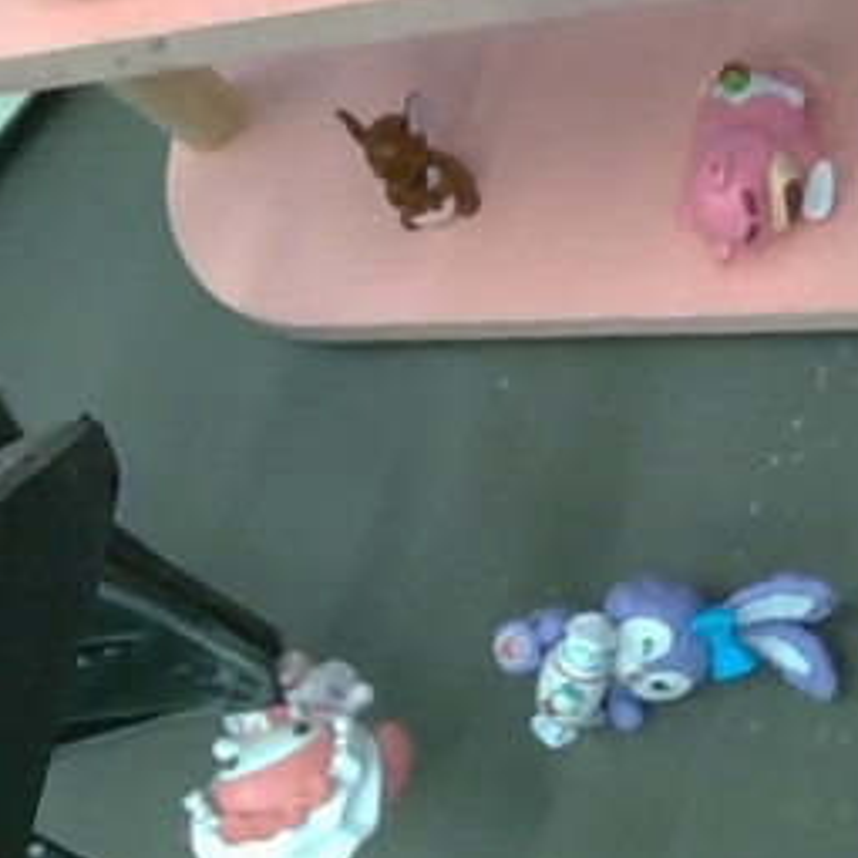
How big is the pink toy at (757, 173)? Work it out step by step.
Real span ~ 5.2 cm
Opposite edges: (757, 72), (757, 247)
Span in the image = 247 - 72 = 175 px
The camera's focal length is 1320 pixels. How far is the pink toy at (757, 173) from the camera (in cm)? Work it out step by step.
Depth = focal length * real span / span in the image = 1320 * 5.2 / 175 = 39.2 cm
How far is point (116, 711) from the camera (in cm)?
34.0
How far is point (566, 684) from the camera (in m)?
0.35
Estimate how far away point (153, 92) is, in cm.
47.6
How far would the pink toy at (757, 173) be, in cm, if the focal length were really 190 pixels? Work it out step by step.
Depth = focal length * real span / span in the image = 190 * 5.2 / 175 = 5.6 cm
